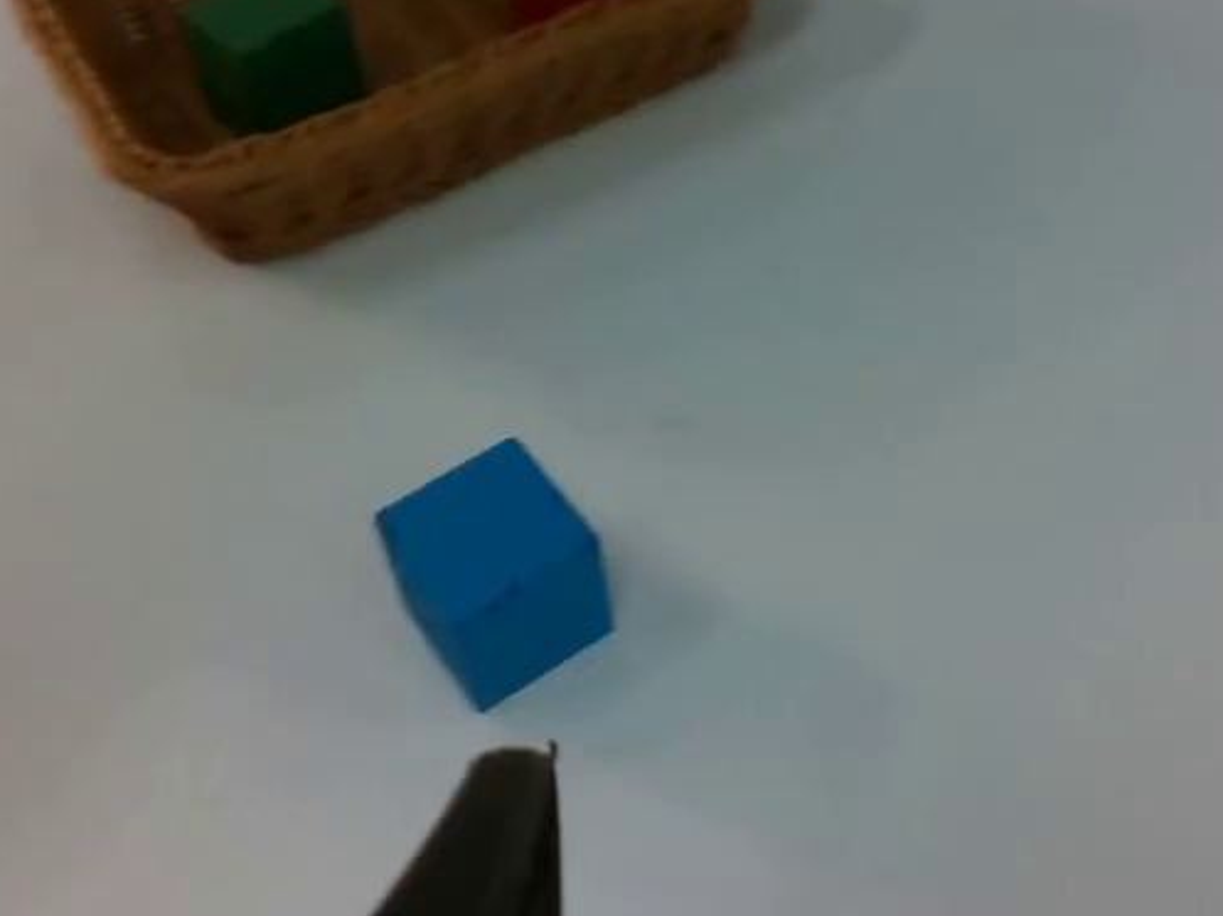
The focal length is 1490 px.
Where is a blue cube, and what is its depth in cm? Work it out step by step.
Location: (495, 565)
Edges: (440, 475), (558, 663)
Size in pixels = sqrt((558 - 440)^2 + (663 - 475)^2) = 222 px
Actual size ≈ 6.6 cm
Depth = focal length * actual size / size in pixels = 1490 * 6.6 / 222 = 44.3 cm
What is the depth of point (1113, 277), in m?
0.540
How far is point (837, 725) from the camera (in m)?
0.433
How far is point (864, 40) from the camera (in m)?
0.644
